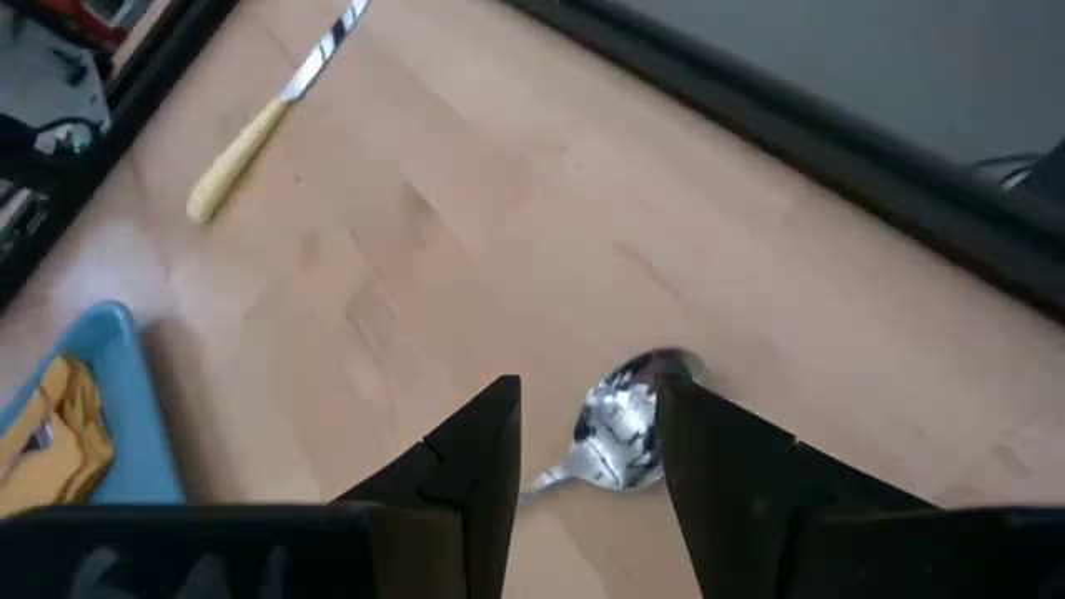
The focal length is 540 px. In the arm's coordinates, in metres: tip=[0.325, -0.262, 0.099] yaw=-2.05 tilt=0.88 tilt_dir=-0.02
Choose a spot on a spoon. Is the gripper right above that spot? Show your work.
Spoon: at (611, 458)
Going straight down, the gripper lands at: (698, 450)
Error right in the picture ≈ -0.027 m
Error up in the picture ≈ -0.003 m
Picture right, in the arm's axes = (cos(yaw), sin(yaw)) = (cos(-2.05), sin(-2.05)) = (-0.461, -0.887)
Picture up, in the arm's axes = (-sin(yaw), cos(yaw)) = (0.887, -0.461)
Move = error right × picture right + error up × picture up = -0.027 × (-0.461, -0.887) + (-0.003) × (0.887, -0.461) = (0.010, 0.025) m
Goal = tip + move = (0.325, -0.262) + (0.010, 0.025) = (0.335, -0.237) m
Length of the move = √(0.010² + 0.025²) = 0.027 m
Lined up (within 0.02 m)? 0.027 ≥ 0.02, so no
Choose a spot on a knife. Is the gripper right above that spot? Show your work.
Knife: at (212, 188)
Going straight down, the gripper lands at: (698, 450)
Error right in the picture ≈ -0.327 m
Error up in the picture ≈ 0.206 m
Picture right, in the arm's axes = (cos(yaw), sin(yaw)) = (cos(-2.05), sin(-2.05)) = (-0.461, -0.887)
Picture up, in the arm's axes = (-sin(yaw), cos(yaw)) = (0.887, -0.461)
Move = error right × picture right + error up × picture up = -0.327 × (-0.461, -0.887) + 0.206 × (0.887, -0.461) = (0.333, 0.195) m
Goal = tip + move = (0.325, -0.262) + (0.333, 0.195) = (0.658, -0.067) m
Length of the move = √(0.333² + 0.195²) = 0.386 m
Lined up (within 0.02 m)? 0.386 ≥ 0.02, so no
